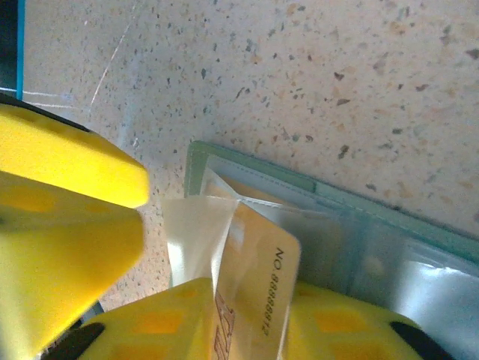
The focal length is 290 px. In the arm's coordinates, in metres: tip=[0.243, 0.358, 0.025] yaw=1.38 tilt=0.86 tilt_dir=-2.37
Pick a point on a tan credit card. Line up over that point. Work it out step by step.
Tan credit card: pixel (258, 269)
Where the gripper would land: (244, 292)
Gap right in the picture ≈ 0.012 m
Gap up in the picture ≈ 0.011 m
Picture right, in the arm's axes = (cos(yaw), sin(yaw)) = (cos(1.38), sin(1.38)) = (0.190, 0.982)
Picture up, in the arm's axes = (-sin(yaw), cos(yaw)) = (-0.982, 0.190)
Move = gap right × picture right + gap up × picture up = 0.012 × (0.190, 0.982) + 0.011 × (-0.982, 0.190) = (-0.009, 0.014) m
Goal = tip + move = (0.243, 0.358) + (-0.009, 0.014) = (0.234, 0.372) m
Distance to move = √((-0.009)² + 0.014²) = 0.017 m
Already lined up (within 0.02 m)? 0.017 < 0.02, so yes
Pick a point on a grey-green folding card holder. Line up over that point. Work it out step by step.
Grey-green folding card holder: pixel (403, 262)
Where the gripper would land: (244, 292)
Gap right in the picture ≈ 0.042 m
Gap up in the picture ≈ 0.014 m
Picture right, in the arm's axes = (cos(yaw), sin(yaw)) = (cos(1.38), sin(1.38)) = (0.190, 0.982)
Picture up, in the arm's axes = (-sin(yaw), cos(yaw)) = (-0.982, 0.190)
Move = gap right × picture right + gap up × picture up = 0.042 × (0.190, 0.982) + 0.014 × (-0.982, 0.190) = (-0.006, 0.044) m
Goal = tip + move = (0.243, 0.358) + (-0.006, 0.044) = (0.237, 0.402) m
Distance to move = √((-0.006)² + 0.044²) = 0.044 m
Already lined up (within 0.02 m)? 0.044 ≥ 0.02, so no
